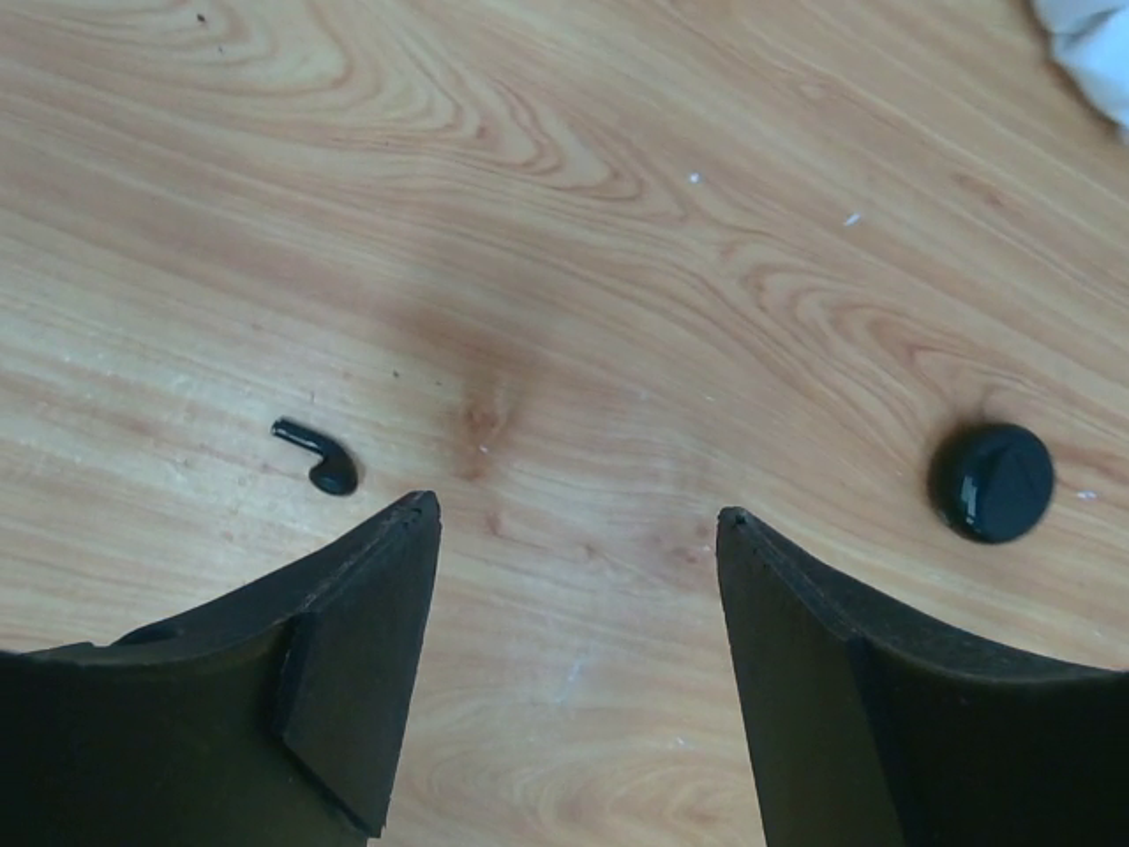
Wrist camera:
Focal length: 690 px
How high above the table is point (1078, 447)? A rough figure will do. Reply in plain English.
Point (1078, 447) is 0.00 m above the table.
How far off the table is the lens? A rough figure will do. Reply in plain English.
The camera is 0.23 m above the table.
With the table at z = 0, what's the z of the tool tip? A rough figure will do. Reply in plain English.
To bring its tips level with the table, the hand must descend 0.09 m.
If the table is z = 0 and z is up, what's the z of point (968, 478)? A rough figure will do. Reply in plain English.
Point (968, 478) is 0.02 m above the table.
